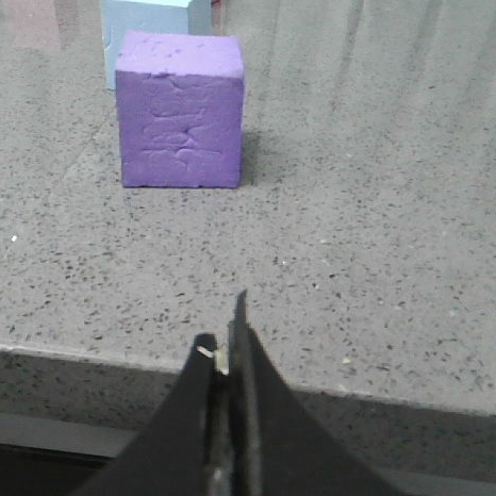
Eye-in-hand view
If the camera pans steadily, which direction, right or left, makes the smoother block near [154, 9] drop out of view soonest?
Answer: right
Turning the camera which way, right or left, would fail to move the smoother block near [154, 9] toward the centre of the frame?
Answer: right
